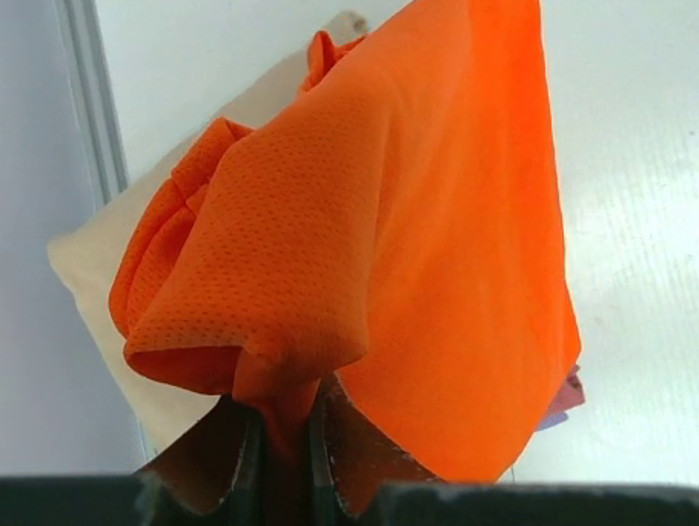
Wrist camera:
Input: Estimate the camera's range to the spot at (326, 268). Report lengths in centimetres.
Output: 11.2 cm
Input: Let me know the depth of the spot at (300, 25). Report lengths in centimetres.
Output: 41.8 cm
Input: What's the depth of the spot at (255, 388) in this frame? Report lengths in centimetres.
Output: 10.5 cm
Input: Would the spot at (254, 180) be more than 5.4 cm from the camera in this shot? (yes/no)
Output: yes
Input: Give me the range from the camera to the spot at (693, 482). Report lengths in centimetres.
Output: 36.8 cm
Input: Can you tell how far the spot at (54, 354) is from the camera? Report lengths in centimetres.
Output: 44.9 cm
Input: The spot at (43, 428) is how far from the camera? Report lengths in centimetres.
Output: 42.5 cm
